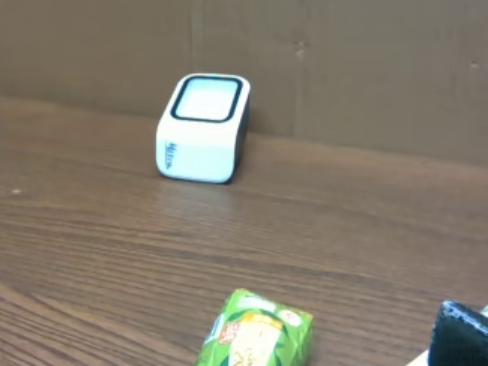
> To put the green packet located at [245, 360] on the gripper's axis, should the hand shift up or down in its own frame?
Down.
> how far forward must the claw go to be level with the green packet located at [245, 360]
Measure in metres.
0.123 metres.
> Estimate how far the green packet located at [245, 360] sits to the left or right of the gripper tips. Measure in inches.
Right: 1.1 inches.
